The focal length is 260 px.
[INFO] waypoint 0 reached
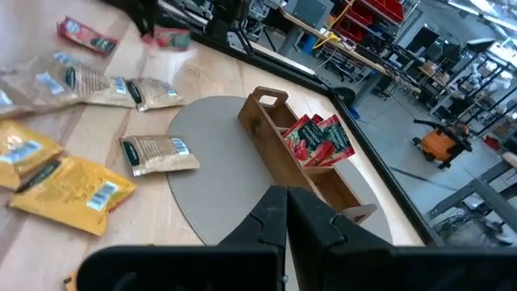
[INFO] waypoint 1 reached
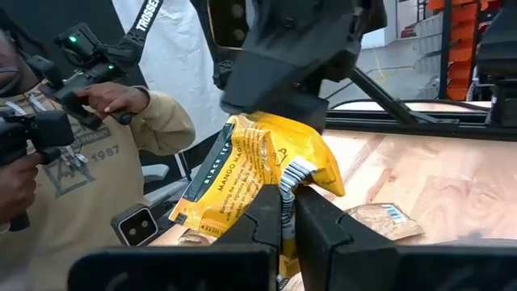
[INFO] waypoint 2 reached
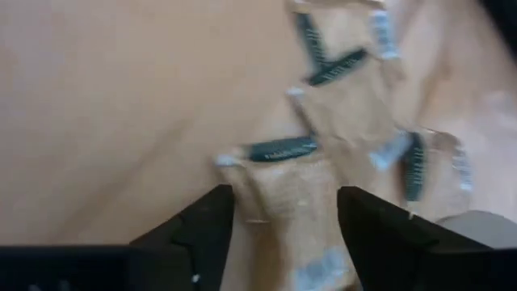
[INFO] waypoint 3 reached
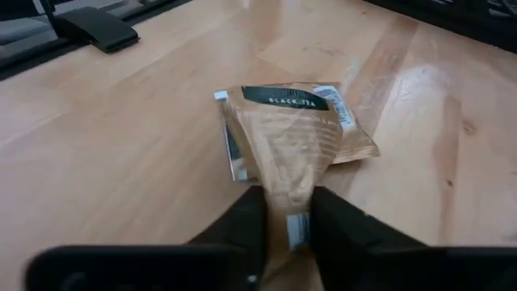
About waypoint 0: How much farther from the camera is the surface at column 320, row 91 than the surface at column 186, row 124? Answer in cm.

38.7 cm

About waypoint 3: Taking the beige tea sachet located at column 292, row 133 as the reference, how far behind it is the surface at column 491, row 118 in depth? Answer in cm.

5.0 cm

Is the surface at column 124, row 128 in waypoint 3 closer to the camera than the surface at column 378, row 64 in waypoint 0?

yes

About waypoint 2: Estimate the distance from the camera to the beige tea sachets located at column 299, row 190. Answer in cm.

10.8 cm

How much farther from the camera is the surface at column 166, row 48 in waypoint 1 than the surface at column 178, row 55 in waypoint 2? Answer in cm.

188.6 cm

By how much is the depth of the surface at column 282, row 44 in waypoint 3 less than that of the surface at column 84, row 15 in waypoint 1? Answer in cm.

142.6 cm

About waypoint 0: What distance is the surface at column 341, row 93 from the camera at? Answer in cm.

77.1 cm

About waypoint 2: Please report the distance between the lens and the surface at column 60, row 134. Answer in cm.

7.3 cm

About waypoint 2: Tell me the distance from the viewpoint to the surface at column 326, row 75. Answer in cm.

12.8 cm

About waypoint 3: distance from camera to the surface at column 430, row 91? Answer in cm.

16.3 cm

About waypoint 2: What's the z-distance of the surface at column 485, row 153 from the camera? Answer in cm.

19.9 cm

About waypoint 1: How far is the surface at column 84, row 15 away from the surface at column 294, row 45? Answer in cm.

199.8 cm

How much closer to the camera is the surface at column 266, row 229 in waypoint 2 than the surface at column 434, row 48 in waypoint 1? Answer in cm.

199.1 cm

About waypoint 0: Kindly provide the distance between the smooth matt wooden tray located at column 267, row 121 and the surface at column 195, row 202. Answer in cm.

16.6 cm

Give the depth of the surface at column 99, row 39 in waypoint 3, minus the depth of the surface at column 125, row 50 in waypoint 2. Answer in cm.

6.9 cm

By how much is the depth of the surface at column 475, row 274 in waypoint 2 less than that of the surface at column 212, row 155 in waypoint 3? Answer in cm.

6.8 cm

